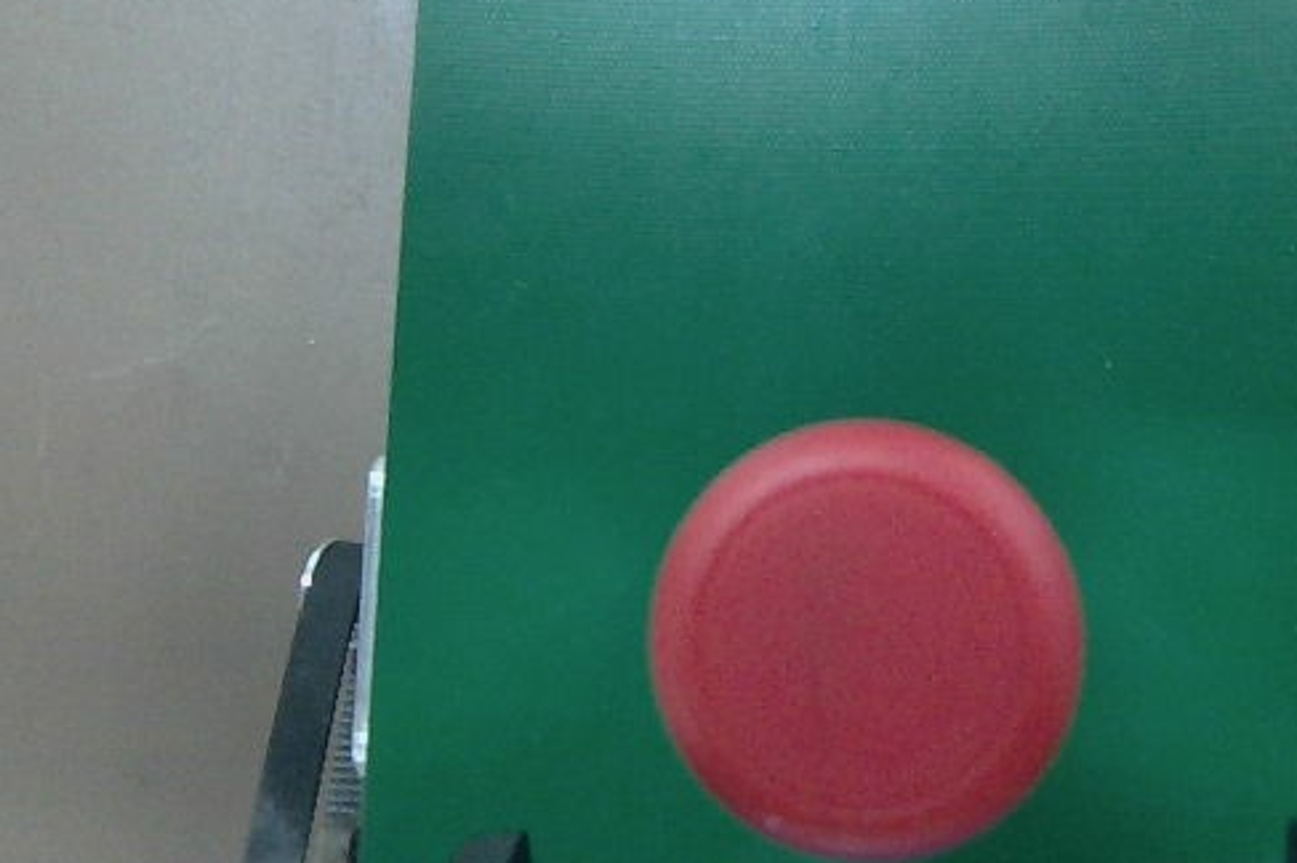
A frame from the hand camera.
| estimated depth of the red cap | 14.3 cm |
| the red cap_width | 5.2 cm |
